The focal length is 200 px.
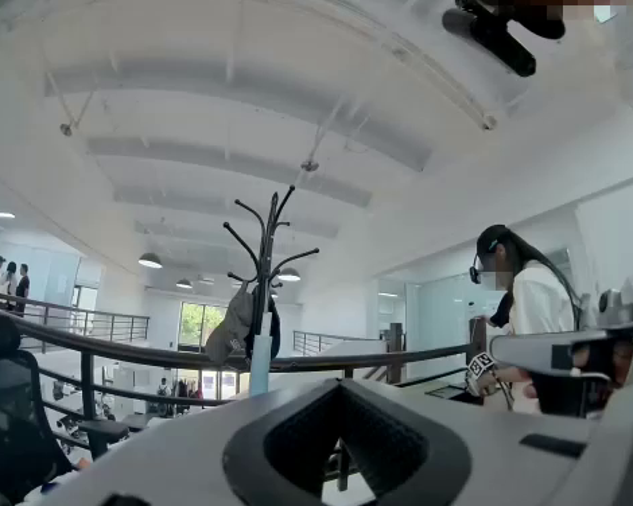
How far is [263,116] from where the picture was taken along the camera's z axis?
255.0 centimetres

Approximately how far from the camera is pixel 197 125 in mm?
2668

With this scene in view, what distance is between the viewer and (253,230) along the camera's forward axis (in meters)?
5.075

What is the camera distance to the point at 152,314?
202.61 inches

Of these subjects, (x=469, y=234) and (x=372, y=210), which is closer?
(x=469, y=234)

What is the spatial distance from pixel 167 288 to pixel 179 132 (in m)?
4.754

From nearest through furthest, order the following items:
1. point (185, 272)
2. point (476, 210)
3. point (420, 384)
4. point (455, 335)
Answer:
point (420, 384)
point (476, 210)
point (455, 335)
point (185, 272)

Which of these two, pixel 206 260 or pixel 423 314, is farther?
pixel 206 260

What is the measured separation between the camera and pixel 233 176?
3658mm

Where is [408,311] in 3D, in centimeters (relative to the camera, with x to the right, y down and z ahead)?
(215.9, 135.9, 433.7)

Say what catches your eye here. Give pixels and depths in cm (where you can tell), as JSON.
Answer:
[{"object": "black coat stand", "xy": [265, 265], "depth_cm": 77.1}, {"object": "black railing", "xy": [151, 353]}, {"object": "grey garment", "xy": [233, 326], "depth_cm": 63.9}, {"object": "slim pale-blue umbrella", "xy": [260, 369], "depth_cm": 59.9}]

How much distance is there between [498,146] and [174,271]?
795.6cm

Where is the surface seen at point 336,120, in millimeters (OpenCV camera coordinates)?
(221, -1732, 2435)

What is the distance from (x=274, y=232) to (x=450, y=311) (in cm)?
433.9

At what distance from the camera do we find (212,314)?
231.15 inches

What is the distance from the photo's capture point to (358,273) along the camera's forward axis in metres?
3.920

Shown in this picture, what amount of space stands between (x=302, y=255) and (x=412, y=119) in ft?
8.332

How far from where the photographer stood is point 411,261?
2762mm
